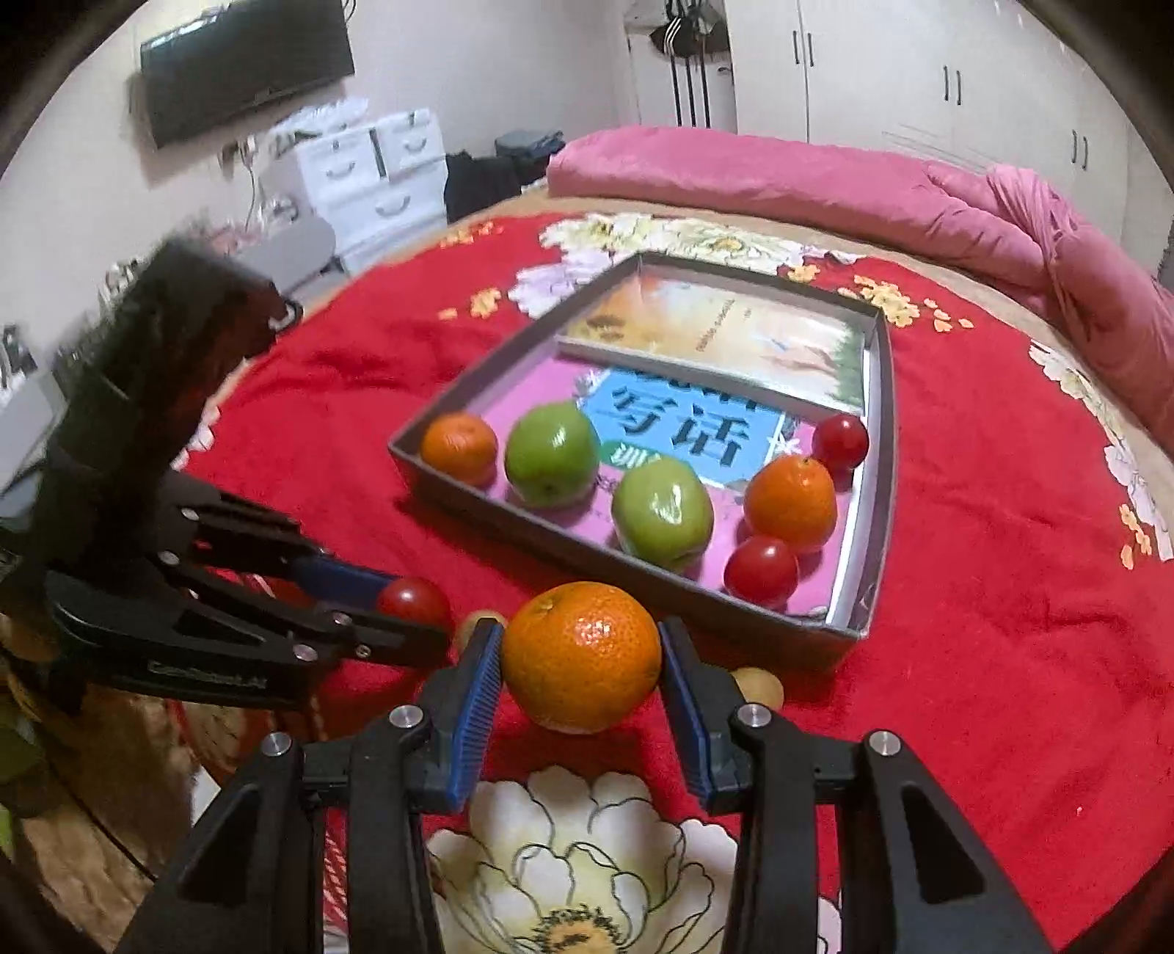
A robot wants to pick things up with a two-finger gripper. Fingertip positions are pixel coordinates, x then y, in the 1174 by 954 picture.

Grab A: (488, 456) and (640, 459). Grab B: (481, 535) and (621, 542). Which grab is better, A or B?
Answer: A

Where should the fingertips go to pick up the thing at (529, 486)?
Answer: [[488, 488], [623, 456]]

